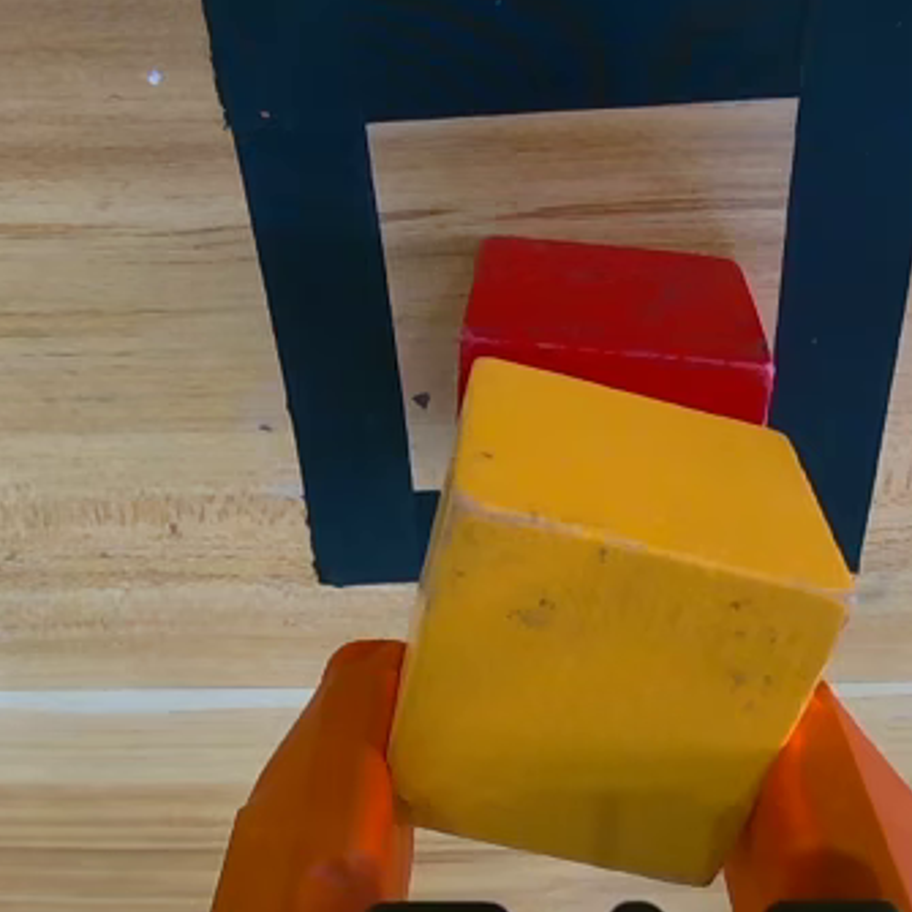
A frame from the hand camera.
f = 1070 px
Which way must the camera pan, right or left, for the turned yellow cube located at (635, 581) to arrive at the middle of the frame?
Right
Turning the picture 90 degrees clockwise into portrait, which half would hold the red cube located at (646, 322), the top or bottom?
Bottom
